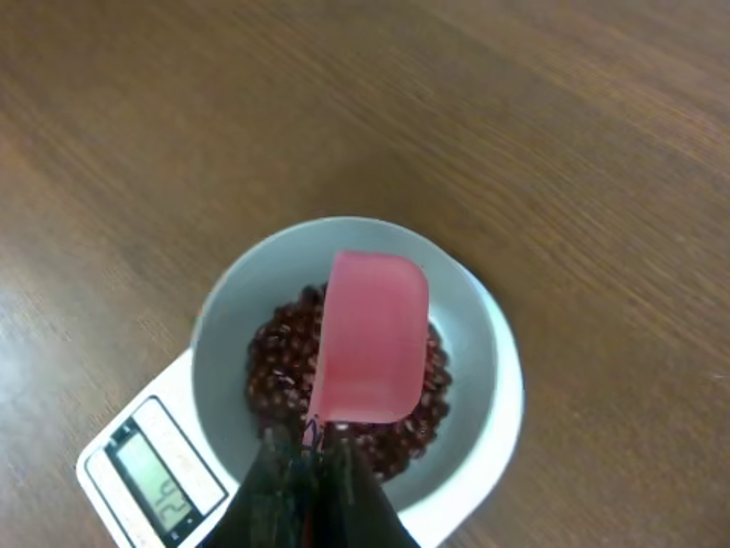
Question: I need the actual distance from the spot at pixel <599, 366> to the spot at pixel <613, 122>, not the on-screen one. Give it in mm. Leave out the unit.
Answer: 154

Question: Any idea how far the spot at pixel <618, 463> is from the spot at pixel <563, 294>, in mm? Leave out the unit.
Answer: 88

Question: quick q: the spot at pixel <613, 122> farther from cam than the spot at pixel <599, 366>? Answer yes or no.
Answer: yes

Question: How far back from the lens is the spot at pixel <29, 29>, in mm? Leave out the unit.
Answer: 396

